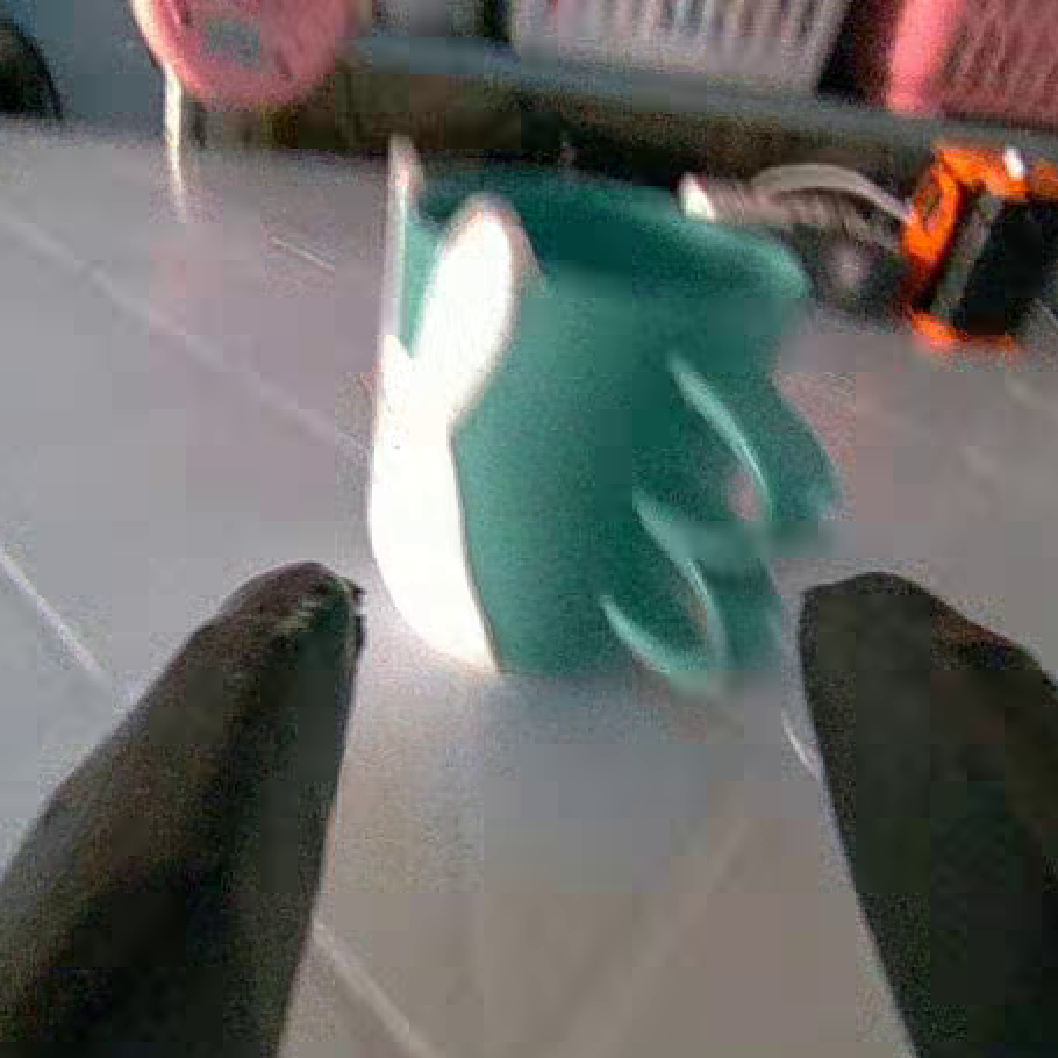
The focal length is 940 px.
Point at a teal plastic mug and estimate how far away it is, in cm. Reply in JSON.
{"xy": [580, 401], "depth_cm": 17.1}
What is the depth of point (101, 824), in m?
0.063
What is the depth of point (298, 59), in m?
0.565
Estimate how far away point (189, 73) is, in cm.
54.3
